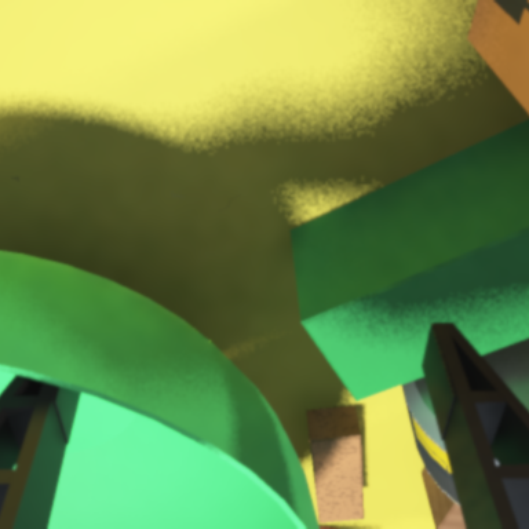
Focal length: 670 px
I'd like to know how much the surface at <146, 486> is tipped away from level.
35 deg

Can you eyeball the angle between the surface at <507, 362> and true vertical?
0 deg

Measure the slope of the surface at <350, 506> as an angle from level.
0 deg

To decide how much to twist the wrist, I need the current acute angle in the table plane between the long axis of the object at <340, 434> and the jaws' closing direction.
83 deg

